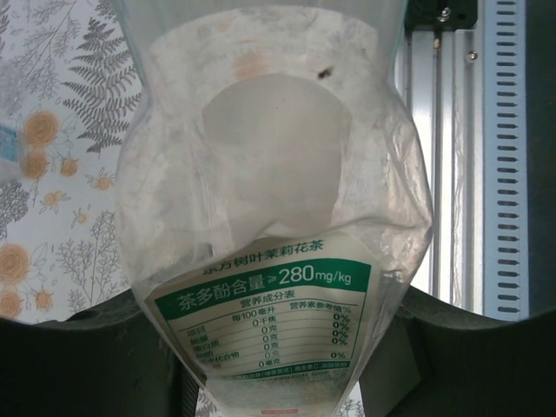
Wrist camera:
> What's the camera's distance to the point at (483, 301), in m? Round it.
0.31 m
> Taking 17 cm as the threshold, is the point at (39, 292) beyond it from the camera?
yes
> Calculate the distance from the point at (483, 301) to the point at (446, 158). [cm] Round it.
14 cm
